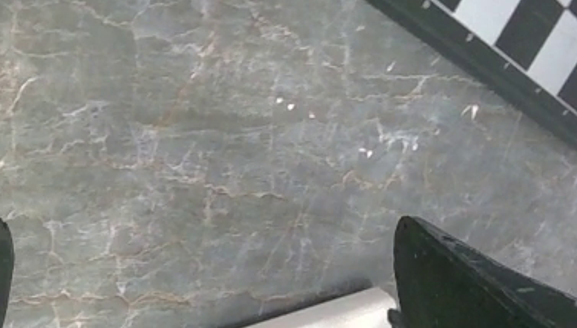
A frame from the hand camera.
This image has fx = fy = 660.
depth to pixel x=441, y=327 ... 4.9 inches
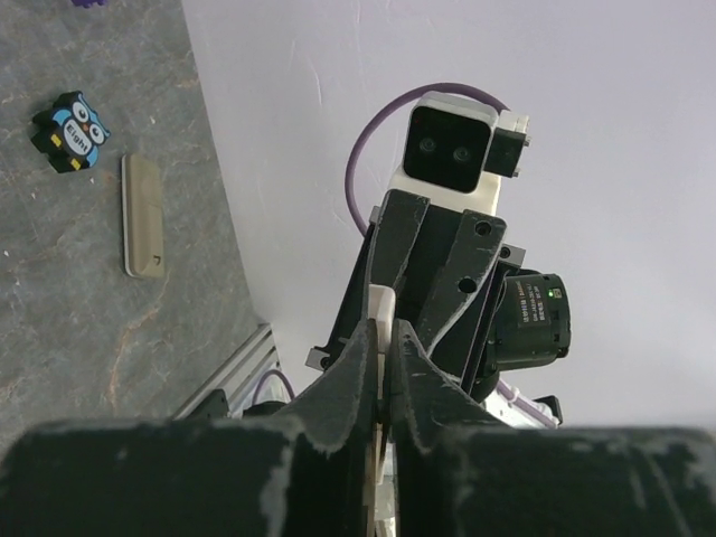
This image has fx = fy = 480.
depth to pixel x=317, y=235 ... 31.2 inches
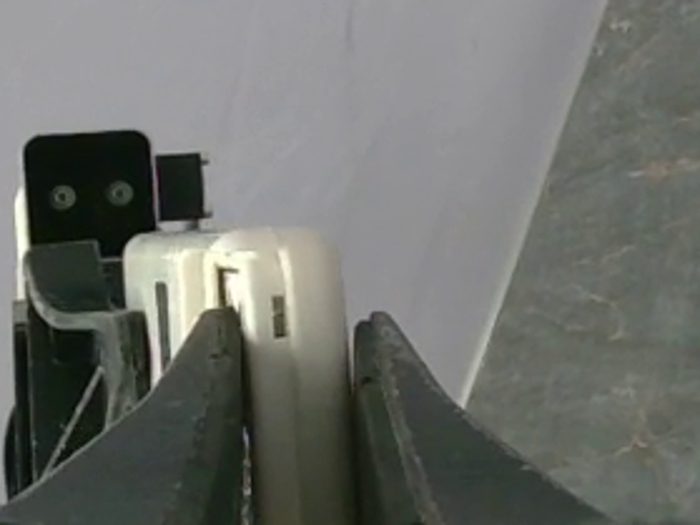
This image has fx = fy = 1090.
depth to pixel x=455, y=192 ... 31.9 inches
